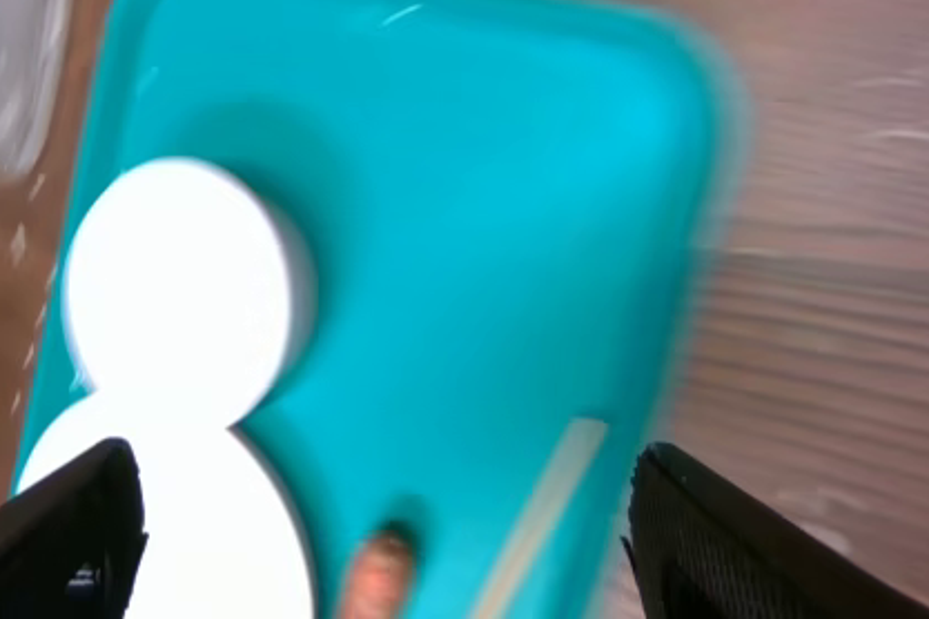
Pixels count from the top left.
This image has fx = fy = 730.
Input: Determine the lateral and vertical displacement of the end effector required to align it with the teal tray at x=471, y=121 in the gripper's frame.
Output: Right: 0.036 metres, then down: 0.021 metres.
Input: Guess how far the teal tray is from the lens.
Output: 0.311 metres.
